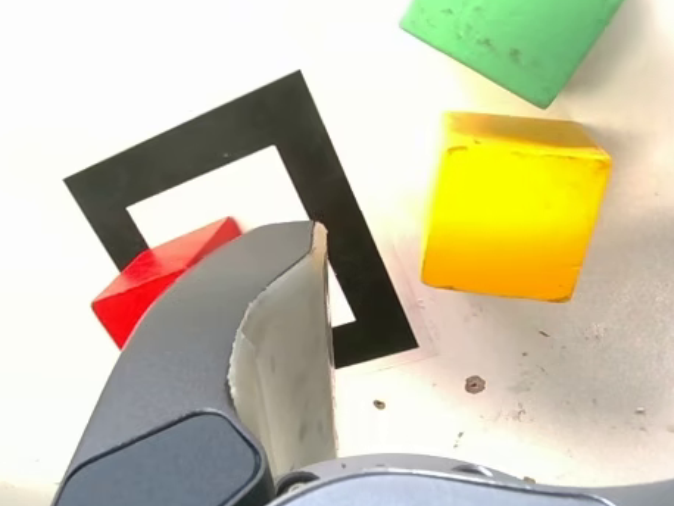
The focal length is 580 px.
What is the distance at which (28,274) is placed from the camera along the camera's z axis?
8.91 inches

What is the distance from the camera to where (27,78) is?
19.2 centimetres

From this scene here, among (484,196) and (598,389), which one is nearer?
(484,196)

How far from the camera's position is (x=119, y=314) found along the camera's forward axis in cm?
17.8

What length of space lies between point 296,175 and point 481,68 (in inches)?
3.04

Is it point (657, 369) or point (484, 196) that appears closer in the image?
point (484, 196)

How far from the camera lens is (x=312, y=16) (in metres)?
0.171

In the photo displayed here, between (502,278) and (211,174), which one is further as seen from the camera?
(211,174)

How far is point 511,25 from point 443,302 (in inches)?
4.00

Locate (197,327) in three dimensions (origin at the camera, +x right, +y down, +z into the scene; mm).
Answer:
(-21, 11, 87)

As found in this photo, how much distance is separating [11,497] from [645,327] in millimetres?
311

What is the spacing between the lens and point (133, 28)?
0.181 meters

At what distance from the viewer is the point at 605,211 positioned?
18.2cm

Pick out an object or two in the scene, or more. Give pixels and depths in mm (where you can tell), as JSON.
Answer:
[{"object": "green cube", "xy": [530, 3], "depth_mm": 127}, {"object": "red cube", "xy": [164, 281]}, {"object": "yellow cube", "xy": [517, 205], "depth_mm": 144}]

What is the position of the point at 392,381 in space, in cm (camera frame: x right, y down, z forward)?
(2.1, 5.0, 22.3)

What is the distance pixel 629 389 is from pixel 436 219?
11.6 cm

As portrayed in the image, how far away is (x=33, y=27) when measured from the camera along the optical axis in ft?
0.606

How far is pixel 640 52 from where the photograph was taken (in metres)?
0.163
